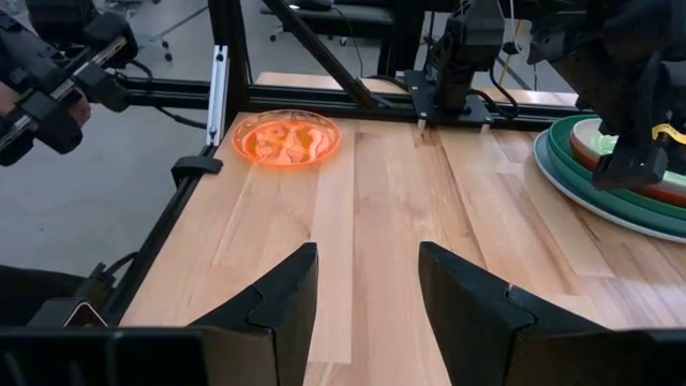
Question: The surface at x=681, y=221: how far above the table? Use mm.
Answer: 34 mm.

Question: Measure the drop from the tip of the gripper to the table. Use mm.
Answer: 190 mm.

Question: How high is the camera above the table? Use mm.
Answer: 275 mm.

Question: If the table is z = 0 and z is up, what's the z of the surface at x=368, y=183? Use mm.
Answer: 0 mm.

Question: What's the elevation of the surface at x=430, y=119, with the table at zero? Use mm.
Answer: 16 mm.

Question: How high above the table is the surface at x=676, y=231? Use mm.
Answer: 20 mm.

